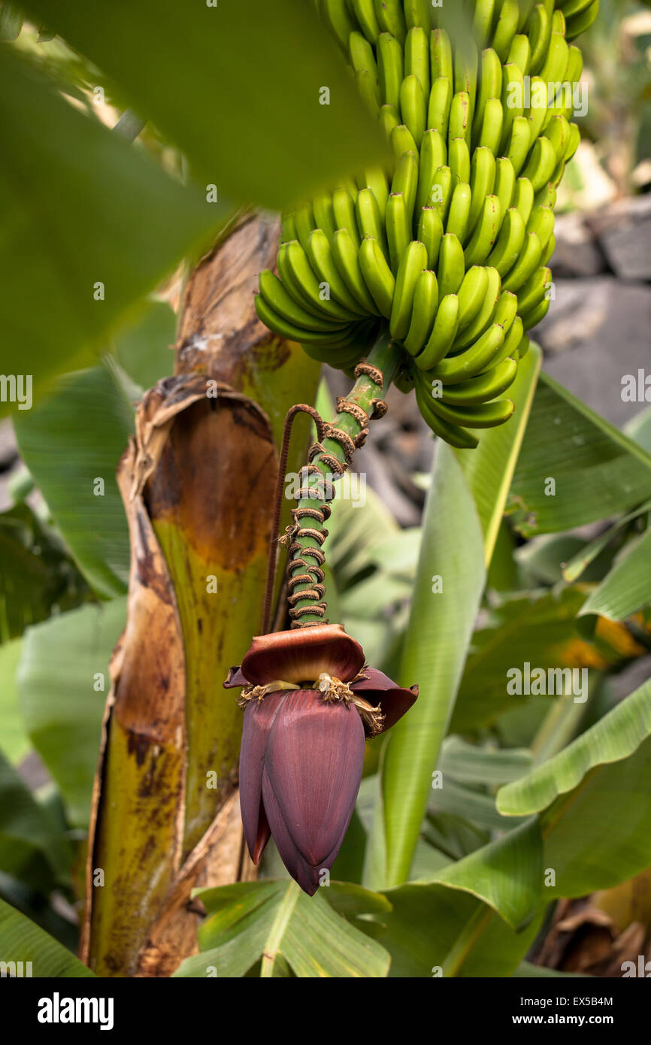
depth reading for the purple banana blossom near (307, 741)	942 mm.
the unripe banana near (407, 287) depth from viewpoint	1100 mm.
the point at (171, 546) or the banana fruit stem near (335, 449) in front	The banana fruit stem near (335, 449).
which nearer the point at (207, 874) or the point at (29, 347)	The point at (29, 347).
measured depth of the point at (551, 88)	1226 mm.
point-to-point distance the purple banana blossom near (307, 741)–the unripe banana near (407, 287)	477 mm.
